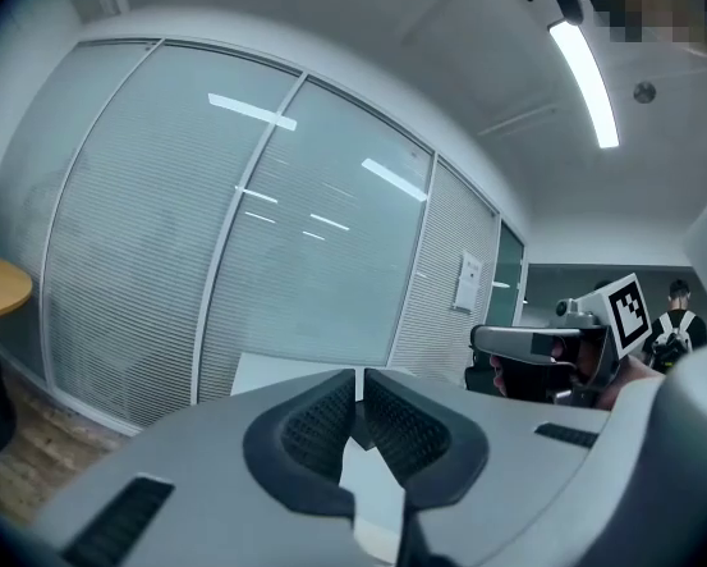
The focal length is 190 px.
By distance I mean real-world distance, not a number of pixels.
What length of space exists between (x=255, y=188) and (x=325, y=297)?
719 millimetres

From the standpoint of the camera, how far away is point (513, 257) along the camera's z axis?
241.3cm

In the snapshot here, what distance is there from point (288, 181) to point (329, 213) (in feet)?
0.976

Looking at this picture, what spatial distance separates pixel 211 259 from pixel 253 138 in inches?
28.05

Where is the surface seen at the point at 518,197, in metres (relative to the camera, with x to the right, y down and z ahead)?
(2.677, -1.379, 2.385)

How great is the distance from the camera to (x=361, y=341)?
1.233 metres

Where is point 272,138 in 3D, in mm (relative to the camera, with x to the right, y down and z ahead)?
(-475, -833, 917)

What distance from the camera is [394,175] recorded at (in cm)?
128.7

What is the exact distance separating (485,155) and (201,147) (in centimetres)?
293.7

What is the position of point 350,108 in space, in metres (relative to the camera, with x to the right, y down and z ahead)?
(-0.029, -1.267, 1.103)

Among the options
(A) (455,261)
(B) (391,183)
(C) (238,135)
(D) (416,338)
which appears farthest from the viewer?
(A) (455,261)

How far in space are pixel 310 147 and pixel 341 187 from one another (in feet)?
1.041

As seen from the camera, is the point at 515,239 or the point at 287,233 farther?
the point at 515,239

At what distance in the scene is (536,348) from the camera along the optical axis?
0.126m

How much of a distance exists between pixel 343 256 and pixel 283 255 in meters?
0.349

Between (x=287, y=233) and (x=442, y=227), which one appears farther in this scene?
(x=442, y=227)

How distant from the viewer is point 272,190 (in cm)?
95.1

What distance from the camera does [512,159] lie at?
226.7 centimetres

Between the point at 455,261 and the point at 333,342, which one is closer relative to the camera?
the point at 333,342

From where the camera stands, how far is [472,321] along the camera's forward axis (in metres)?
1.826

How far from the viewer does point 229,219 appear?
0.865 metres

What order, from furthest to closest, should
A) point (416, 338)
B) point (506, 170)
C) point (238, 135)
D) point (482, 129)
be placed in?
point (506, 170), point (482, 129), point (416, 338), point (238, 135)

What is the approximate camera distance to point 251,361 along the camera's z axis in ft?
2.753
